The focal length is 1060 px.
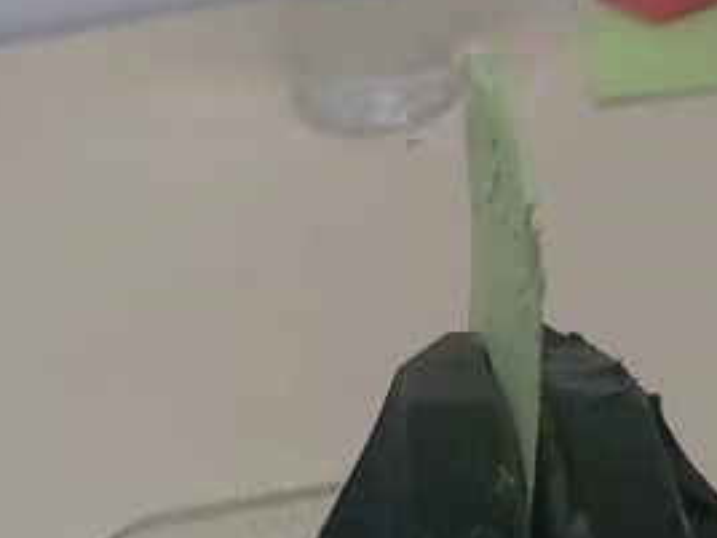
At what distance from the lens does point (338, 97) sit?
42.9cm

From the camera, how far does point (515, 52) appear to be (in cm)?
49.1

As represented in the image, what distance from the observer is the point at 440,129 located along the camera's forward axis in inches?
17.18

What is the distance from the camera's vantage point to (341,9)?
16.01 inches

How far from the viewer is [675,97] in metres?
0.429

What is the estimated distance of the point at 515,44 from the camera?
0.499 metres

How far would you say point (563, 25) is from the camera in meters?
0.508

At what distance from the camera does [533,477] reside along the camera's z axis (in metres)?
0.070

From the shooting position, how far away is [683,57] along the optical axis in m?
0.457
